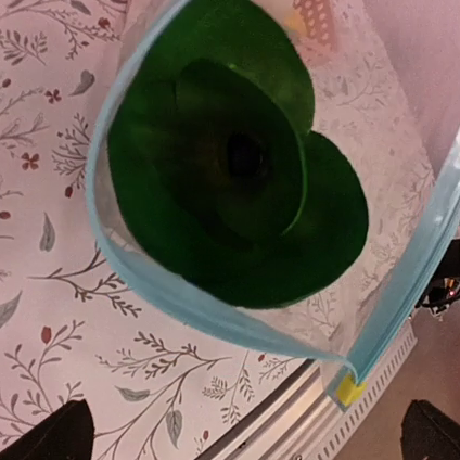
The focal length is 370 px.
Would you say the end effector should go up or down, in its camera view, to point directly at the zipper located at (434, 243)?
Up
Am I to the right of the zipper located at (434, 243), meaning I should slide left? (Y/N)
N
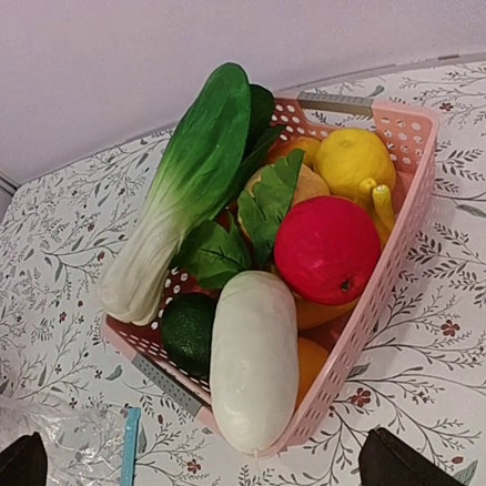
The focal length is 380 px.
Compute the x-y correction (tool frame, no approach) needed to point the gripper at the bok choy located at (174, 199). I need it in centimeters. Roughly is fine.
2 cm to the left / 1 cm up
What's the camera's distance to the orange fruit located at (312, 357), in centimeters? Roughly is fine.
Approx. 24 cm
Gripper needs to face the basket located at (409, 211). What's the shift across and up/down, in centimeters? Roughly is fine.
15 cm to the right / 2 cm up
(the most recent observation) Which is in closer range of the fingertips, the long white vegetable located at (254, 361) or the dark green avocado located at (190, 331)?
The long white vegetable
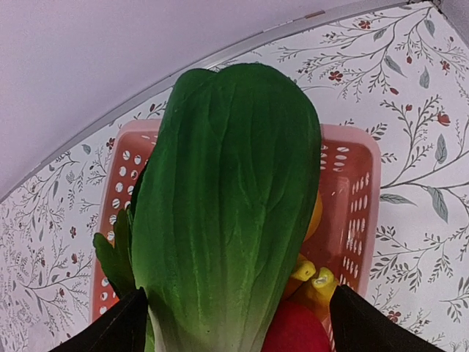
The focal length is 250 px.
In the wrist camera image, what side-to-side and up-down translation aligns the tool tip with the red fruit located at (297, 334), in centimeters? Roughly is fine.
3 cm to the right / 4 cm down
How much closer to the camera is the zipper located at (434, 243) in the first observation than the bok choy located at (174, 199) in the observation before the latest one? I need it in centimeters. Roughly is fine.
18 cm
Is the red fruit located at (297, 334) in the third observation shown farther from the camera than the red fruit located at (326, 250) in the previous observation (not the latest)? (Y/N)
N
